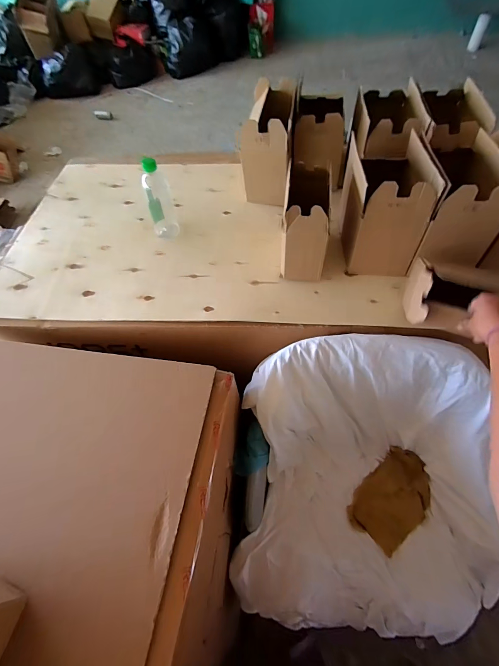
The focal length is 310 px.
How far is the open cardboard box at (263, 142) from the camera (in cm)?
87.4
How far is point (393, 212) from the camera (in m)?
0.63
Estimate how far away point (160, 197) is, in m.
0.76
